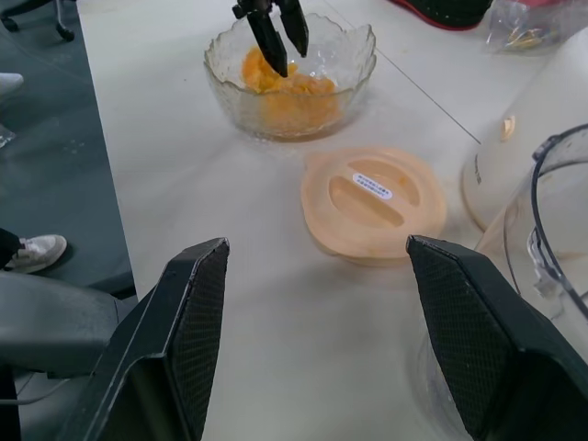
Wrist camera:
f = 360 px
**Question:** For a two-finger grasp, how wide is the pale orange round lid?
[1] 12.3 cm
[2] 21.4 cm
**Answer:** 1

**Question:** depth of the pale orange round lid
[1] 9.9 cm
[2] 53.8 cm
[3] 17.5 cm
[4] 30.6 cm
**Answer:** 4

